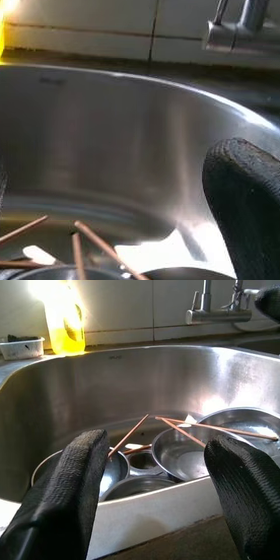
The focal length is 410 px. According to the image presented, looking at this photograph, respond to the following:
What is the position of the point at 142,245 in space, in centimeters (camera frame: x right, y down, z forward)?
(0.2, 12.5, 50.8)

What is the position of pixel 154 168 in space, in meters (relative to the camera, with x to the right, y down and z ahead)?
(0.017, 0.035, 0.510)

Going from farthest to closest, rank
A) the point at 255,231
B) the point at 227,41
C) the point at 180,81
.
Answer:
the point at 180,81, the point at 227,41, the point at 255,231

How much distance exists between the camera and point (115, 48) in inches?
21.37

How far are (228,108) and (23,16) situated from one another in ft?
0.93

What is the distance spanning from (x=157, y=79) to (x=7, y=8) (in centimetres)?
21.8

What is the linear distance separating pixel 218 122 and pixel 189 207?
10.6 cm

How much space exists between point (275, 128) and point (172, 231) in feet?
0.59

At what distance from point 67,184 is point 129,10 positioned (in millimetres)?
239

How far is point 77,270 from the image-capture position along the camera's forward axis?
357 millimetres

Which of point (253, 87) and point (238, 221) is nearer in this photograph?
point (238, 221)

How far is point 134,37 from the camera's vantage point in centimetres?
53.8

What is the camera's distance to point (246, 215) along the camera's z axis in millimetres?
88

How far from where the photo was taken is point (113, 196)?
538 millimetres

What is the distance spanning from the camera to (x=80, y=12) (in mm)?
521

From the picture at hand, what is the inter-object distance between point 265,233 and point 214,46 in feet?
1.20

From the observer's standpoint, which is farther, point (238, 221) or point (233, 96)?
point (233, 96)

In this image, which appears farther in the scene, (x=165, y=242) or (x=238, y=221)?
(x=165, y=242)

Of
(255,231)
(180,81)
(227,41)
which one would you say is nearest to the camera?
(255,231)

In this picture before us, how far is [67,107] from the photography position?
505mm

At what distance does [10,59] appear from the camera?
0.50 m

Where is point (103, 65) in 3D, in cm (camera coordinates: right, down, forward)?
(-4.7, -9.4, 51.8)

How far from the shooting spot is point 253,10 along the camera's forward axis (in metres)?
0.42
